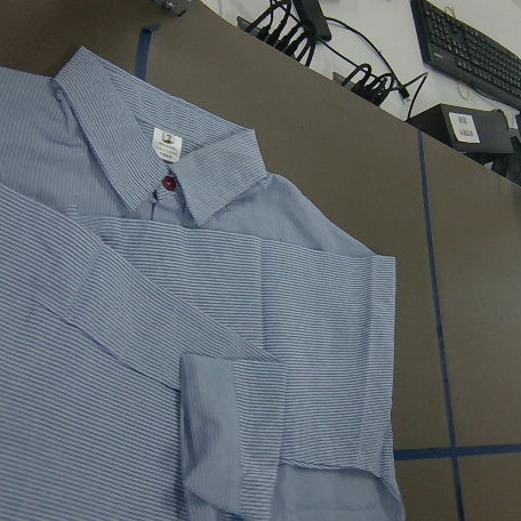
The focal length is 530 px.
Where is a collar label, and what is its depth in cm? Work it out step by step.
Location: (165, 147)
Edges: (152, 141), (180, 151)
Size in the image = sqrt((180 - 152)^2 + (151 - 141)^2) = 30 px
Actual size ≈ 2.4 cm
Depth = focal length * actual size / size in the image = 530 * 2.4 / 30 = 42.4 cm
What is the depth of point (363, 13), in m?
0.892
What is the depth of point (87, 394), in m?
0.344
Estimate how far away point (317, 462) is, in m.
0.447
